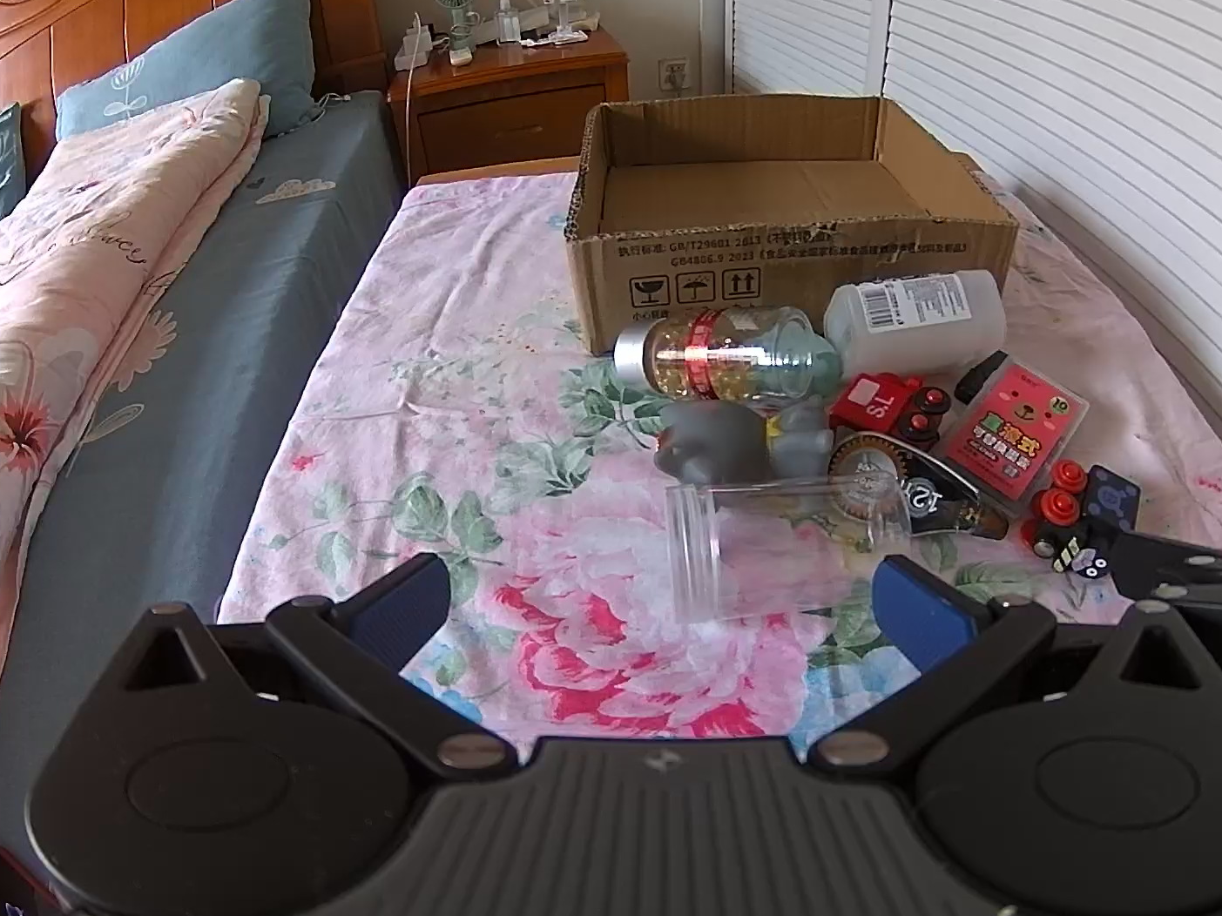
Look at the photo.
Q: Could a parallel gripper set to 2 cm close around the grey toy animal seen at (711,444)? Write 1 for yes and 0 for no.
A: 0
Q: Which of these two is further from the camera: the cardboard box, the grey toy animal seen at (711,444)?
A: cardboard box
Q: What's the camera depth reading for the wooden nightstand? I need it in cm.
A: 115.2
